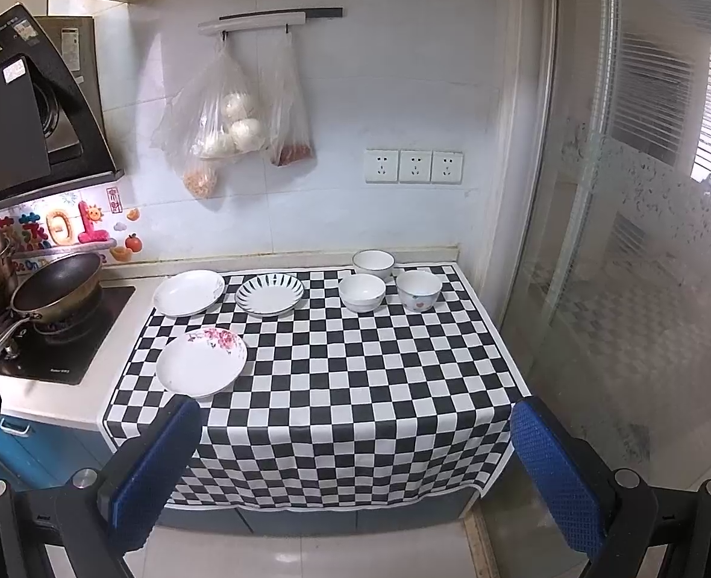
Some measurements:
Give a pixel on a flowered plate, and its distance along the optical axis in centimeters. (200, 361), 73.9 cm
What's the z-distance of the plain white plate from the camera (centimeters)? 95.0
Depth estimate for the striped plate, please. (Unit: centimeters) 93.9
